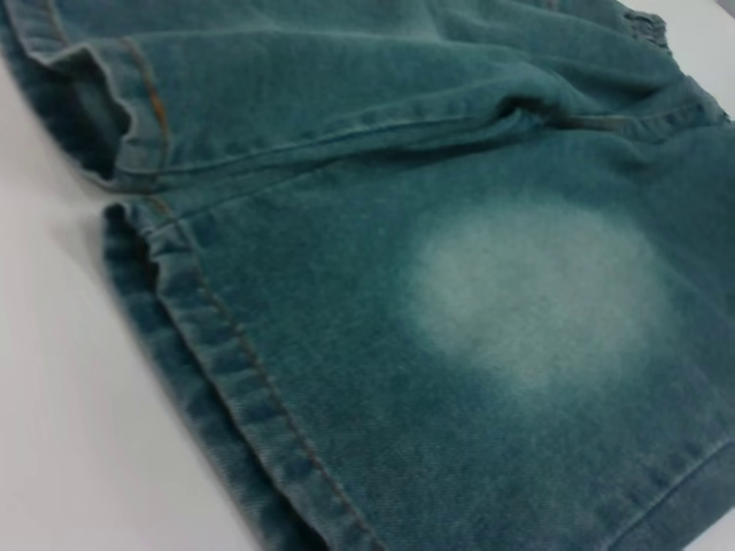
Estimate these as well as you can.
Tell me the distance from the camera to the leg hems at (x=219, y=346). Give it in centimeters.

Depth: 21.1 centimetres.

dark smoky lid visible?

no

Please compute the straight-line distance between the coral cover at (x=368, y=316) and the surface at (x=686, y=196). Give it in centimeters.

The camera can't see the coral cover from here.

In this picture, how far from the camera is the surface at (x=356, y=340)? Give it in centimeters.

Estimated at 23.6 centimetres.

